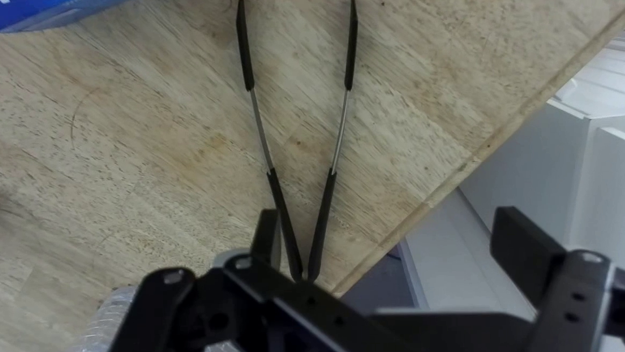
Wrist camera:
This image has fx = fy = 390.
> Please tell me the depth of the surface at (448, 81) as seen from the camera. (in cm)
Estimated at 32.9 cm.
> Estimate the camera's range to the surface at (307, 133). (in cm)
It's 35.3 cm away.
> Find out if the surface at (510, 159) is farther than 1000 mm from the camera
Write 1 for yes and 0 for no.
0
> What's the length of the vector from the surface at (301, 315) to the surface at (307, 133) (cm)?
That's roughly 27.6 cm.
